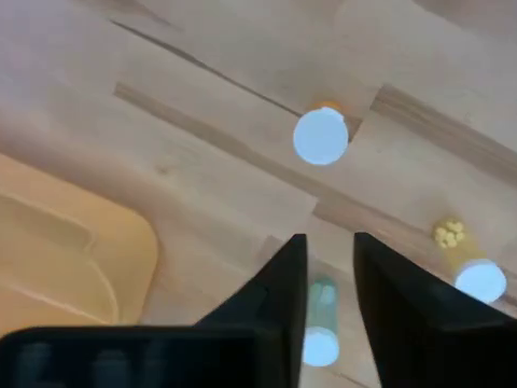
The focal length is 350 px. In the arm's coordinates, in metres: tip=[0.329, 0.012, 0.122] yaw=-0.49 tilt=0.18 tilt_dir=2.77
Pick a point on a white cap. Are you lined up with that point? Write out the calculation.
White cap: at (321, 135)
Where the gripper would land: (357, 145)
Gap right in the picture ≈ -0.015 m
Gap up in the picture ≈ 0.020 m
Picture right, in the arm's axes = (cos(yaw), sin(yaw)) = (cos(-0.49), sin(-0.49)) = (0.882, -0.471)
Picture up, in the arm's axes = (-sin(yaw), cos(yaw)) = (0.471, 0.882)
Move = gap right · picture right + gap up · picture up = -0.015 · (0.882, -0.471) + 0.020 · (0.471, 0.882) = (-0.004, 0.025) m
Target = tip + move = (0.329, 0.012) + (-0.004, 0.025) = (0.325, 0.037) m
Distance to move = √((-0.004)² + 0.025²) = 0.025 m
Lined up (within 0.02 m)? 0.025 ≥ 0.02, so no
